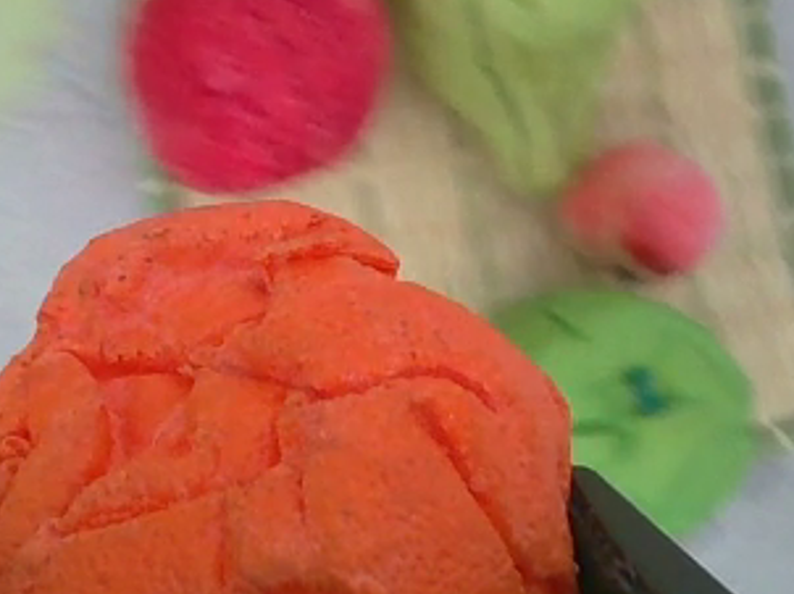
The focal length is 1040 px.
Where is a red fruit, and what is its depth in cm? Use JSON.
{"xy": [261, 56], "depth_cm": 23.5}
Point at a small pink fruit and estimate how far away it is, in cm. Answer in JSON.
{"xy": [640, 208], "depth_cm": 28.5}
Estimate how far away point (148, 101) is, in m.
0.247
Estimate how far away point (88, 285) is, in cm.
9.6
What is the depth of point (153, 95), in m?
0.244
